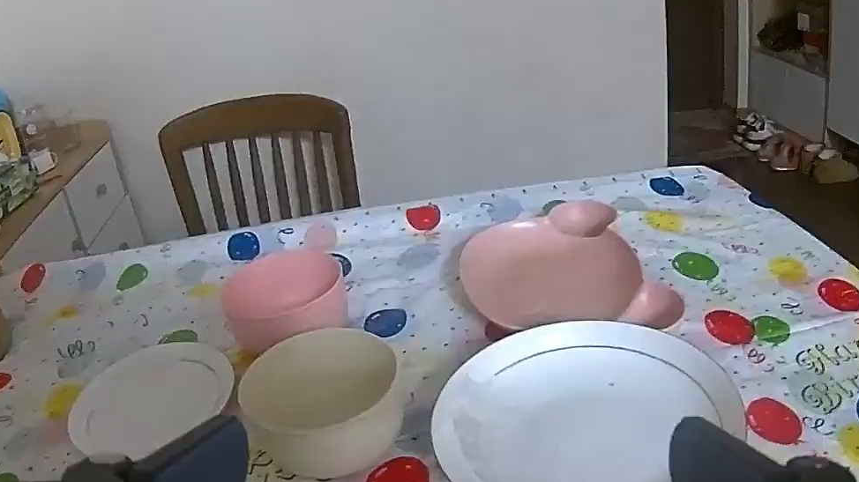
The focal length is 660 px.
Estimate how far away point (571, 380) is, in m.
0.482
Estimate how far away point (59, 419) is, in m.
0.495
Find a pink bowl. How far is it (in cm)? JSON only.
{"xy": [257, 298], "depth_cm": 58.5}
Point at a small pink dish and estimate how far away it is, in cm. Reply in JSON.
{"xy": [562, 266], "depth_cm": 63.2}
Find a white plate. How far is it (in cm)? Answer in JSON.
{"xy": [150, 397], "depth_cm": 51.0}
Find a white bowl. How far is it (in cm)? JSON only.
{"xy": [322, 401], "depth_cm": 47.0}
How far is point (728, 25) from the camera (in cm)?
299.4
